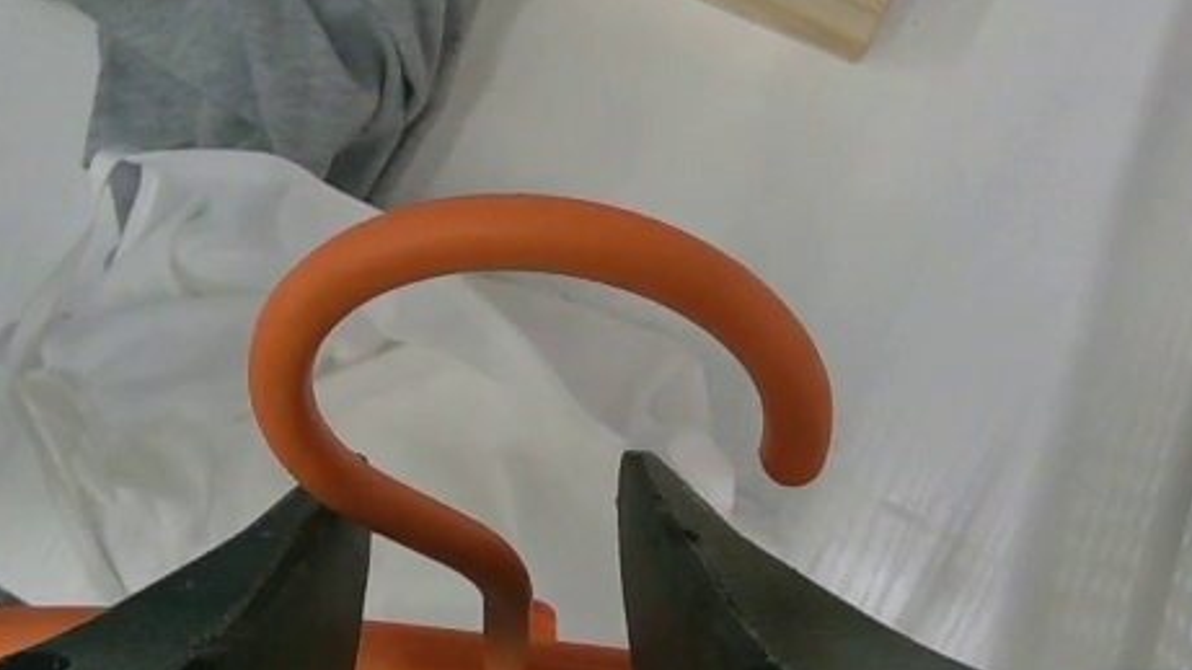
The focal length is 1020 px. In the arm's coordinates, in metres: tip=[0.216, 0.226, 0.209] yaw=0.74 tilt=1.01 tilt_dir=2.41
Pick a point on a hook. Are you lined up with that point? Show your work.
Hook: at (583, 239)
Where the gripper would land if it went straight down: (584, 468)
Gap right in the picture ≈ 0.018 m
Gap up in the picture ≈ 0.019 m
Picture right, in the arm's axes = (cos(yaw), sin(yaw)) = (cos(0.74), sin(0.74)) = (0.738, 0.674)
Picture up, in the arm's axes = (-sin(yaw), cos(yaw)) = (-0.674, 0.738)
Move = gap right * picture right + gap up * picture up = 0.018 * (0.738, 0.674) + 0.019 * (-0.674, 0.738) = (0.000, 0.026) m
New position = tip + move = (0.216, 0.226) + (0.000, 0.026) = (0.216, 0.252) m
Length of the move = sqrt(0.000^2 + 0.026^2) = 0.026 m
Lined up (within 0.02 m)? 0.026 >= 0.02, so no
